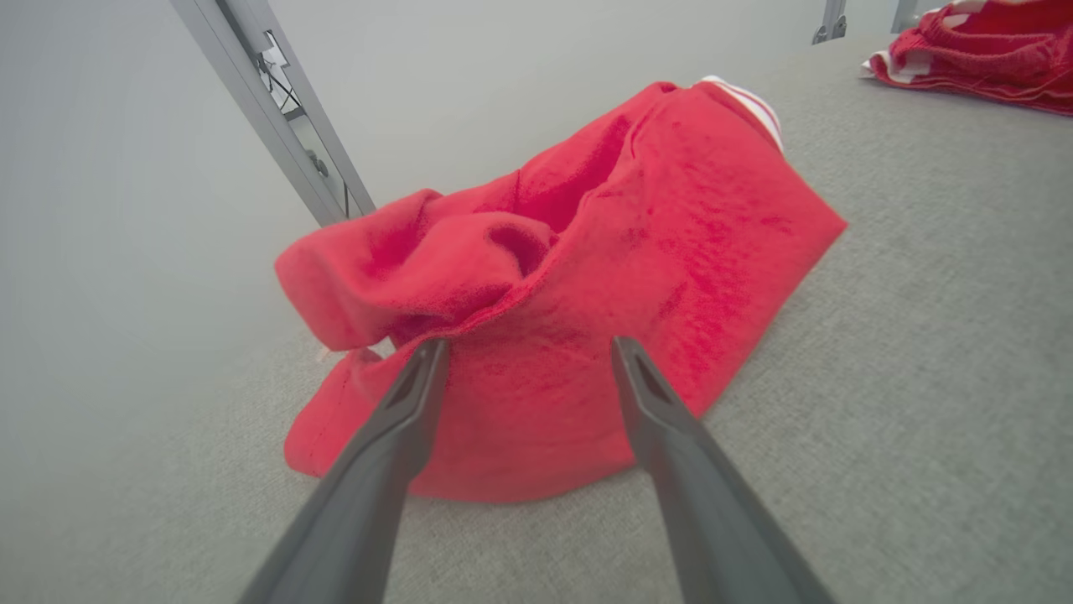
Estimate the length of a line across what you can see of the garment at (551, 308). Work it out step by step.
Real span ≈ 12.9 cm
Endpoints: (495, 180), (621, 469)
Span in pixels = √((621 - 495)² + (469 - 180)²) = 315 px
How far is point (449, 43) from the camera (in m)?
0.486
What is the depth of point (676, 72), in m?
0.687
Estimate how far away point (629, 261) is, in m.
0.128
